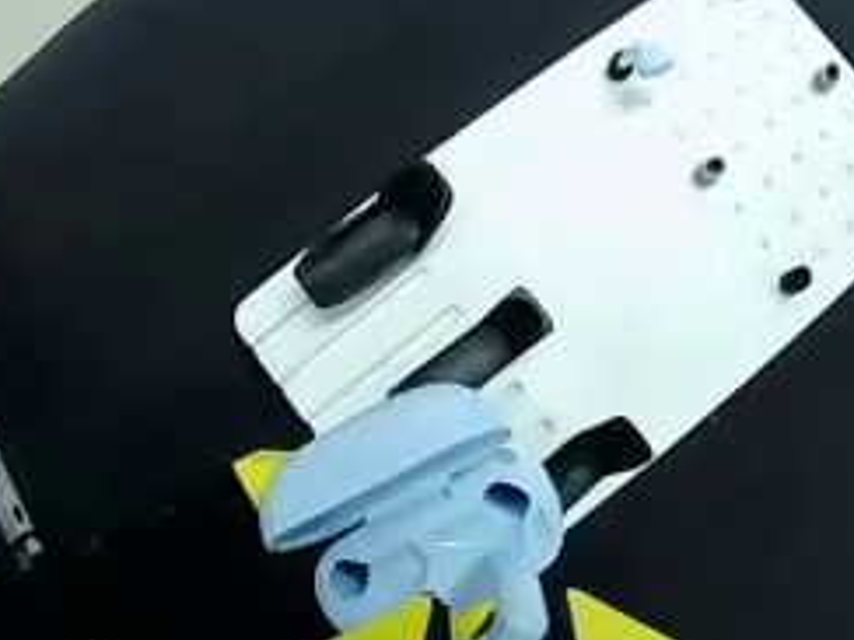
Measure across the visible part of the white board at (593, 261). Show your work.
Real span ~ 15.9 cm
Edge pixels: (485, 117), (710, 416)
Apparent span = sqrt((710 - 485)**2 + (416 - 117)**2) = 374 px
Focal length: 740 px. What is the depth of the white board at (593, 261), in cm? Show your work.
Depth = focal length * real span / apparent span = 740 * 15.9 / 374 = 31.5 cm
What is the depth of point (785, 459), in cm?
31.0
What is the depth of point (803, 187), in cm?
31.3
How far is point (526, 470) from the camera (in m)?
0.121
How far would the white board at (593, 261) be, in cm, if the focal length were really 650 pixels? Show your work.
Depth = focal length * real span / apparent span = 650 * 15.9 / 374 = 27.6 cm
